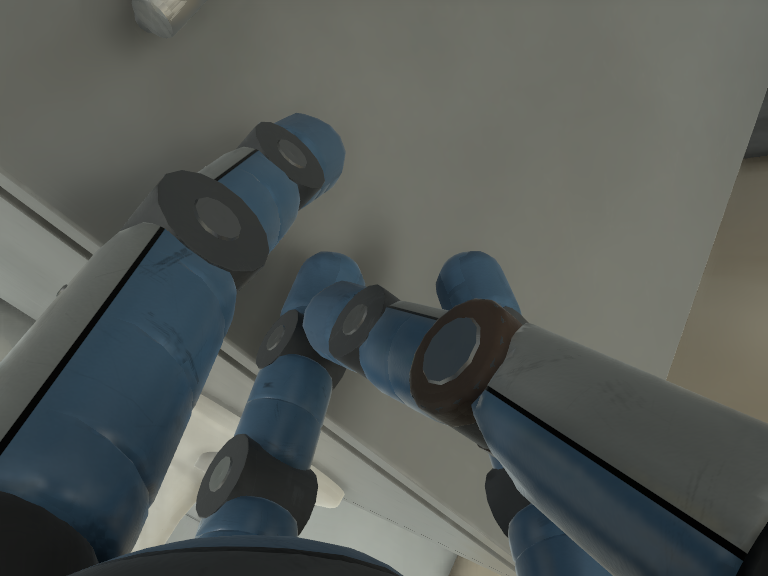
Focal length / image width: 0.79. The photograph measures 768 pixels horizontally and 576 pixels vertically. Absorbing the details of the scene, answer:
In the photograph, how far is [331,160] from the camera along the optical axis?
0.502 ft

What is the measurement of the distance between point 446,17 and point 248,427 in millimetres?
201

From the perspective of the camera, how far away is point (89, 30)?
176 mm

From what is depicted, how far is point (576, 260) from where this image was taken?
332 mm

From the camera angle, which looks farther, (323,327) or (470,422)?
(323,327)

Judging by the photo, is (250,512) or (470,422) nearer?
(470,422)

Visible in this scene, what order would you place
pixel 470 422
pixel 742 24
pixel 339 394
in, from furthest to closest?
pixel 742 24 > pixel 339 394 > pixel 470 422

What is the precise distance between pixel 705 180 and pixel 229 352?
1.210 ft

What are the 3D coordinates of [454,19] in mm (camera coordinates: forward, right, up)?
(270, 31, 119)

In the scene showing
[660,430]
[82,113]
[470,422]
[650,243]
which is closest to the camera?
[660,430]

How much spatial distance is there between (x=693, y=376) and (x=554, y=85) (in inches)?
25.67

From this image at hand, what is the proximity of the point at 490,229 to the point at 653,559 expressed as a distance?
23.5 centimetres

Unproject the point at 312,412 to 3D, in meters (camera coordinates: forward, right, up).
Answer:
(0.160, -0.019, -0.033)

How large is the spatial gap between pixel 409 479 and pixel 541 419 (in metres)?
0.191

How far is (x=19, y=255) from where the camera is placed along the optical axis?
26.0 cm

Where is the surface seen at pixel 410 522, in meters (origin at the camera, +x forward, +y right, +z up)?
(0.392, 0.017, -0.150)

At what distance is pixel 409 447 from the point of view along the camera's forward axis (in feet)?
0.840

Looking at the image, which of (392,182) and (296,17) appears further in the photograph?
(392,182)

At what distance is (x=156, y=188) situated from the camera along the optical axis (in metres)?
0.095

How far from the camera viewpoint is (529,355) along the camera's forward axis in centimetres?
8.8

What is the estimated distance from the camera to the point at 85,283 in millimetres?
79

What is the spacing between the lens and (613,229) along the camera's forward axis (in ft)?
1.168

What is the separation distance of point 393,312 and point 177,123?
108 mm
